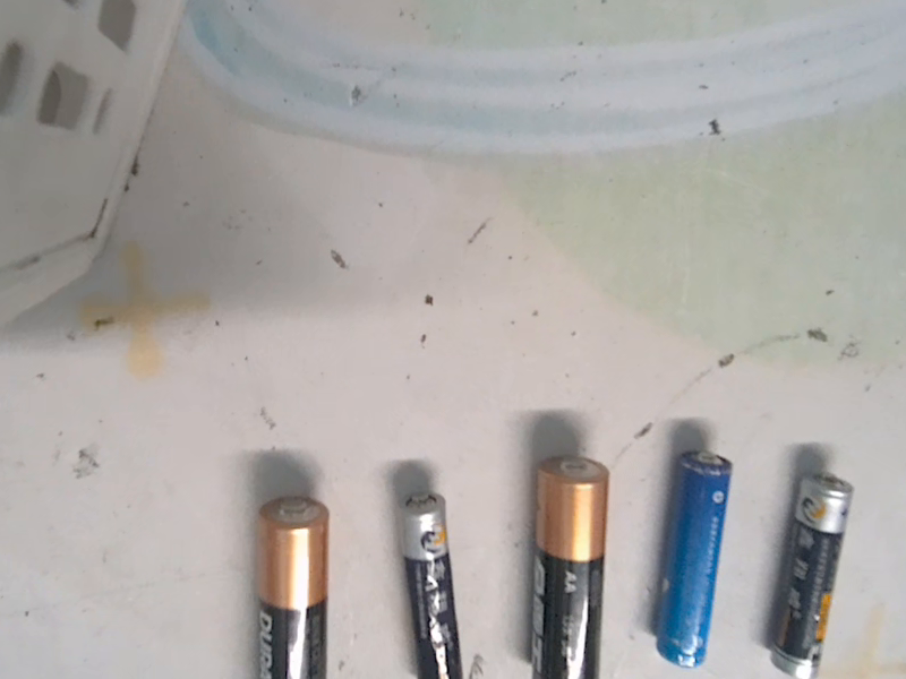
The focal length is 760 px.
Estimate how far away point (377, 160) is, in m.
0.145
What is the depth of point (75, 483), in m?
0.149
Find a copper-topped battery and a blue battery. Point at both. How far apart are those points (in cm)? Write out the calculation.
Copper-topped battery: at (567, 476), depth ≈ 15.1 cm
Blue battery: at (703, 472), depth ≈ 15.7 cm
Offset across the image ≈ 2.9 cm
Depth offset = 15.7 - 15.1 = 0.6 cm
Distance = sqrt(offset across the image^2 + depth offset^2) = sqrt(2.9^2 + 0.6^2) = 3.0 cm
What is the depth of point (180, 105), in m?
0.139
